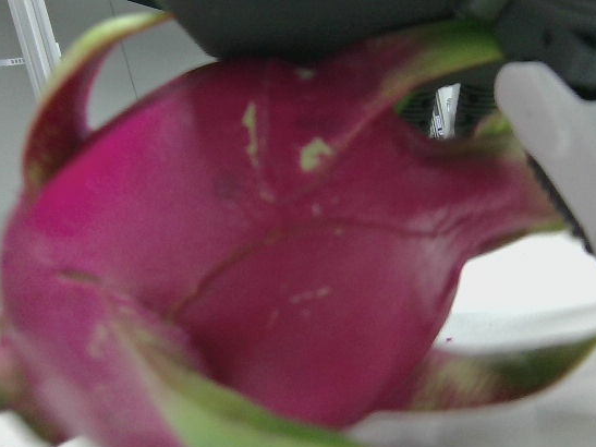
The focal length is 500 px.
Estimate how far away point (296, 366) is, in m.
0.11
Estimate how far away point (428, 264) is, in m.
0.11
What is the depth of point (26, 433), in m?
0.12
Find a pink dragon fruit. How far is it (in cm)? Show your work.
Position in the image: (232, 261)
Edges: (4, 240), (487, 250)
Apparent span = sqrt((487 - 4)^2 + (250 - 240)^2) = 483 px
Actual span: about 10.1 cm
Depth = focal length * actual span / apparent span = 500 * 10.1 / 483 = 10.5 cm
